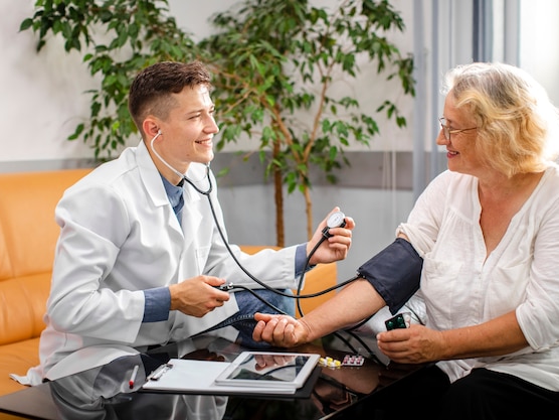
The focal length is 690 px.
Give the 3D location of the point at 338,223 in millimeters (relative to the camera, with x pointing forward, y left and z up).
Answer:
(1732, -148, -33)

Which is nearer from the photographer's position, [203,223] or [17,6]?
[203,223]

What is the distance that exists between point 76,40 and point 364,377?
1944mm

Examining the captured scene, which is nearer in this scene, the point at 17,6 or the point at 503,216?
the point at 503,216

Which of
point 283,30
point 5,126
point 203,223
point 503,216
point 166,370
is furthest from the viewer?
point 283,30

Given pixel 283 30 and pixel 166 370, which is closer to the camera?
pixel 166 370

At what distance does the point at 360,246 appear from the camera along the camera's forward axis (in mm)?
3642

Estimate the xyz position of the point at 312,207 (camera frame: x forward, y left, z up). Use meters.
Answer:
(3.90, -0.18, 0.01)

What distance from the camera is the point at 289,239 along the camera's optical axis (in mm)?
3997

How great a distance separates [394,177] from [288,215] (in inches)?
31.0

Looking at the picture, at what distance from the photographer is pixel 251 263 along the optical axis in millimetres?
1882

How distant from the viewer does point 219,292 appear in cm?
150

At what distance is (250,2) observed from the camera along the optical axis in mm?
3548

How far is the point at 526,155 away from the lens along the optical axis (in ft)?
4.89

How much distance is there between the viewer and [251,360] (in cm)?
133

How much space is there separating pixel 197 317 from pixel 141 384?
0.39 metres

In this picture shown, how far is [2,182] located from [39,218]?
0.16 meters

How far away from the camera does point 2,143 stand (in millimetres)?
2631

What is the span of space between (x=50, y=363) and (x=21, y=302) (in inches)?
23.5

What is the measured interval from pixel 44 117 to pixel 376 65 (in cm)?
162

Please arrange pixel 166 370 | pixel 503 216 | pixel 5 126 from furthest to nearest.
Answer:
pixel 5 126
pixel 503 216
pixel 166 370

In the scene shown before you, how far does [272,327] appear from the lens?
1517 mm

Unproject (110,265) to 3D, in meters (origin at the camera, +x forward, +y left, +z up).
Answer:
(1.58, 0.39, -0.13)
